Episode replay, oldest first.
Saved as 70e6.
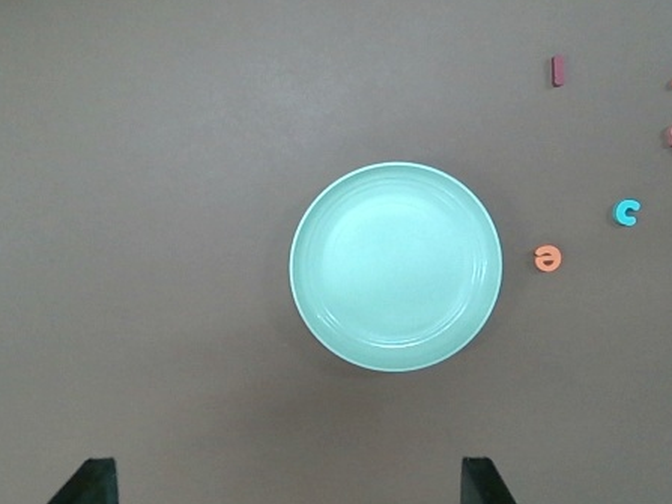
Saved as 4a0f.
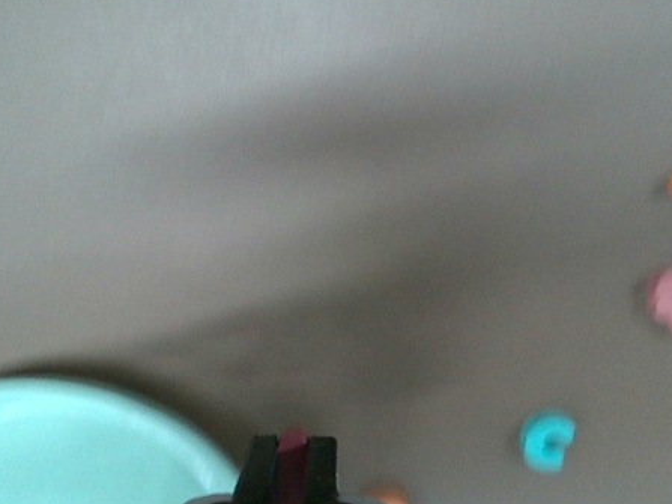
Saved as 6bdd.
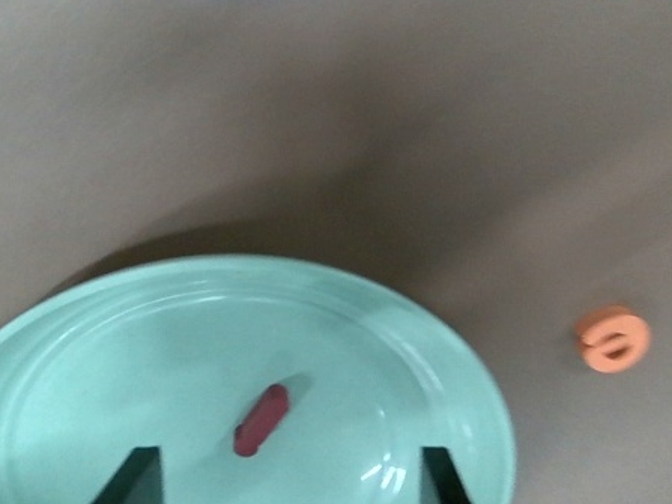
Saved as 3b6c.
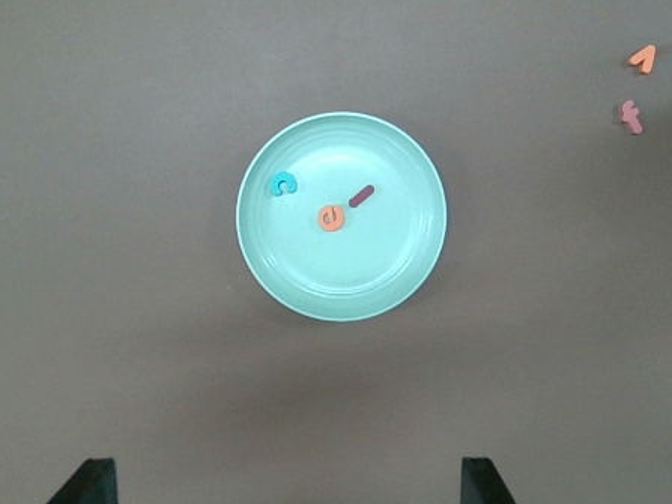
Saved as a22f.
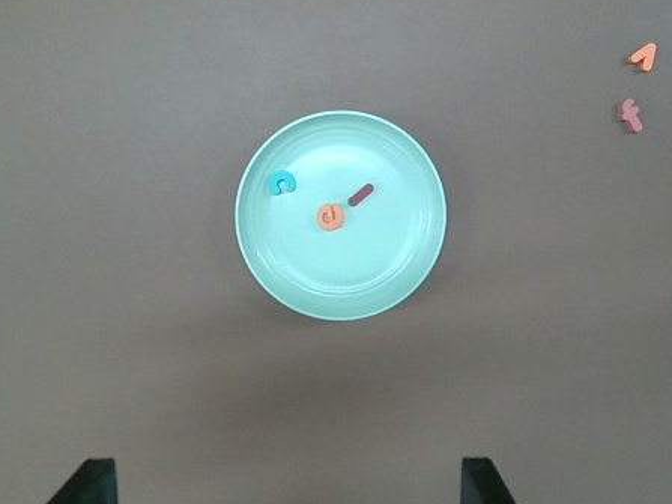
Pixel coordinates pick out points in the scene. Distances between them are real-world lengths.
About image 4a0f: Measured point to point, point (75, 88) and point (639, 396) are 28 centimetres apart.
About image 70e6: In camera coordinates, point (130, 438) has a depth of 58 centimetres.
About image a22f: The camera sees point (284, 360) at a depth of 59 centimetres.
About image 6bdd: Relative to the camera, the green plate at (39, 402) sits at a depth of 19 centimetres.
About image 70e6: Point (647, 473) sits 60 centimetres from the camera.
